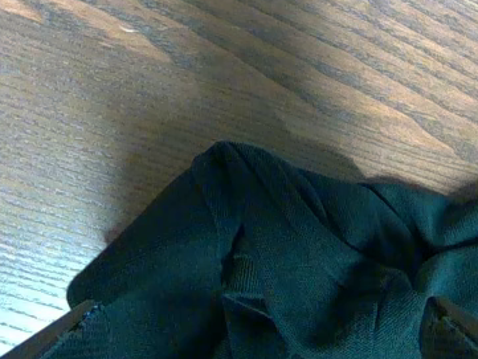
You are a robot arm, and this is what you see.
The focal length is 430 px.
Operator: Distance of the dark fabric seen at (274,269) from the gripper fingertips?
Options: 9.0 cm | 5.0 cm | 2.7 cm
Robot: 9.0 cm
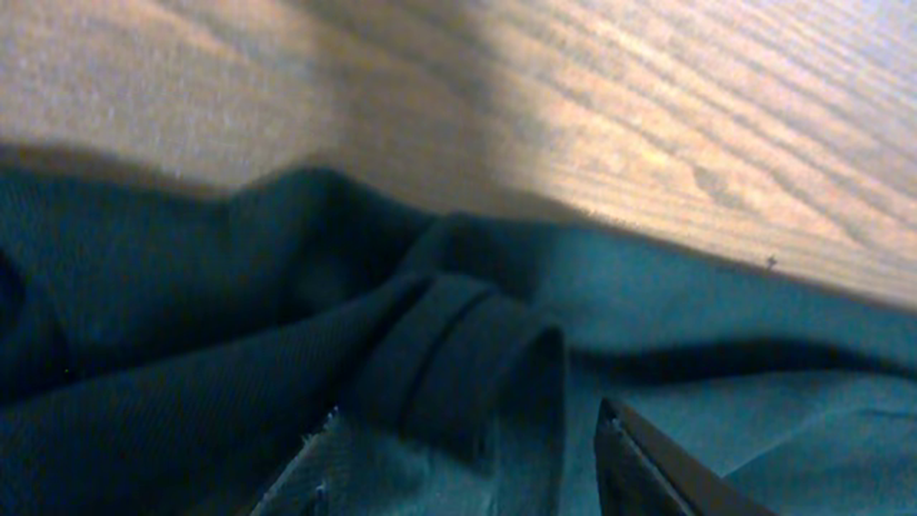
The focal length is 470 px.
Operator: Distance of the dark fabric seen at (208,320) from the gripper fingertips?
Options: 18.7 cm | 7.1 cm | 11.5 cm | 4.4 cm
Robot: 7.1 cm
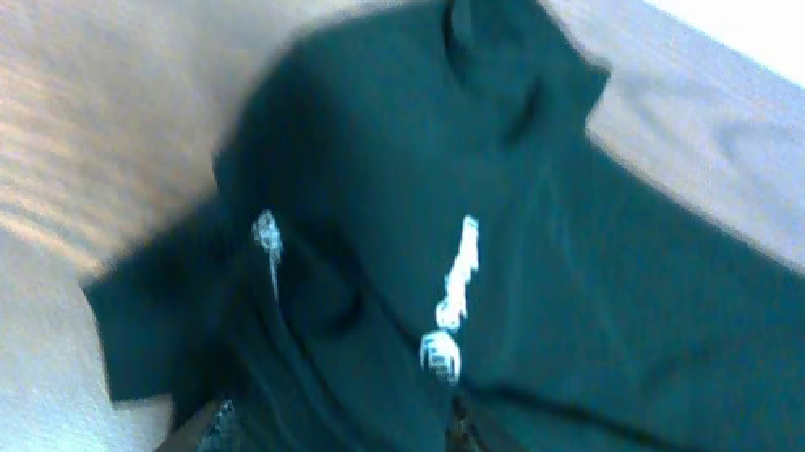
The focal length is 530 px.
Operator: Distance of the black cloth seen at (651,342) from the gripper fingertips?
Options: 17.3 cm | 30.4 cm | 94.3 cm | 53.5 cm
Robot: 30.4 cm
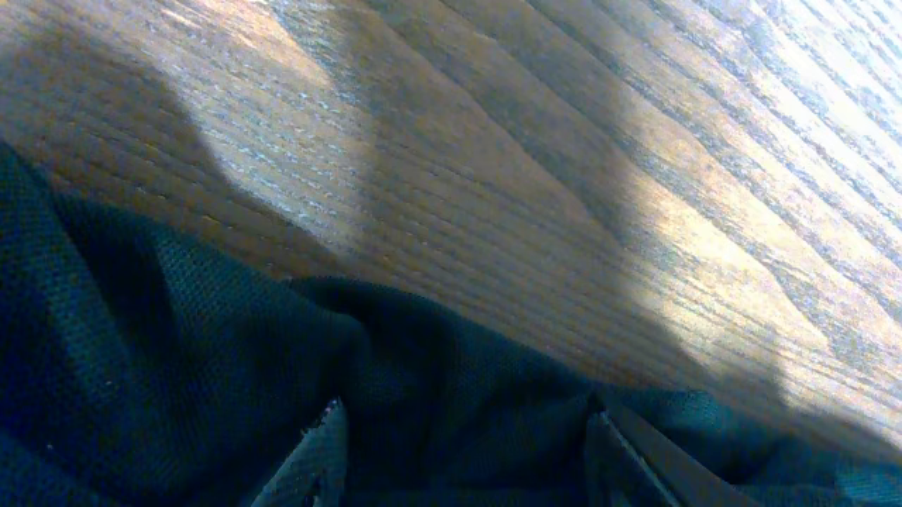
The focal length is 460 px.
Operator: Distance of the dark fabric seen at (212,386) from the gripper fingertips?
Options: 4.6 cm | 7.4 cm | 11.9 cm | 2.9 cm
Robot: 4.6 cm
